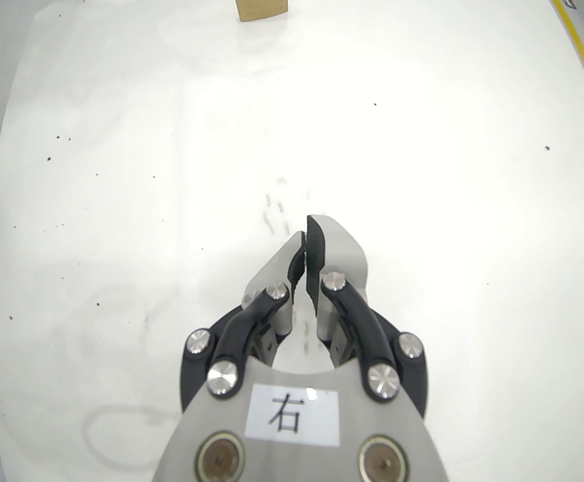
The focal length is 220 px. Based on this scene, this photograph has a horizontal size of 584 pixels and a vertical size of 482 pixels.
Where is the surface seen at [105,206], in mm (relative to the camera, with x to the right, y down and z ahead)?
(-149, -19, 159)

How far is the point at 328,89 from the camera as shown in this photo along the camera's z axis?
170 mm

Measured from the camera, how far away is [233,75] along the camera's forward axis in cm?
17.4

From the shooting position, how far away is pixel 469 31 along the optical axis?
0.593 ft

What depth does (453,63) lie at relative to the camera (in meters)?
0.175

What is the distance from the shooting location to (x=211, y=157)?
16.3 centimetres

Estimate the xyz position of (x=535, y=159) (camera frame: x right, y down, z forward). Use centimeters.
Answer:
(19.0, -5.7, 16.2)

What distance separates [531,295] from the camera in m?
0.146

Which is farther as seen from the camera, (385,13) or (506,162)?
(385,13)

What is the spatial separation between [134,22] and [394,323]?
1.152ft

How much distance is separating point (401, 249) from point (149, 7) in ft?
1.062

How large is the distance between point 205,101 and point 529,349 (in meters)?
0.304

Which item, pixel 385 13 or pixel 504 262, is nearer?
pixel 504 262

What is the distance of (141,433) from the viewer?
0.440 feet

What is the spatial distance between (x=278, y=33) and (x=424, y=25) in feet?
0.427

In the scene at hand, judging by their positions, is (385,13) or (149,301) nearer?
(149,301)

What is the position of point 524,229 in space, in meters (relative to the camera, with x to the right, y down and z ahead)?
(0.168, -0.001, 0.153)

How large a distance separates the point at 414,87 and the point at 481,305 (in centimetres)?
17.1

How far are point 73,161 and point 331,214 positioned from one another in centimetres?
21.9

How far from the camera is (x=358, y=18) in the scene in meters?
0.182

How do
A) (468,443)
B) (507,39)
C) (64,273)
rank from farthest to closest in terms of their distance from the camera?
1. (507,39)
2. (64,273)
3. (468,443)

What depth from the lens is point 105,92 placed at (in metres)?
0.176

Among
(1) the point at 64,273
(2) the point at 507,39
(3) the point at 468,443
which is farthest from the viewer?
(2) the point at 507,39
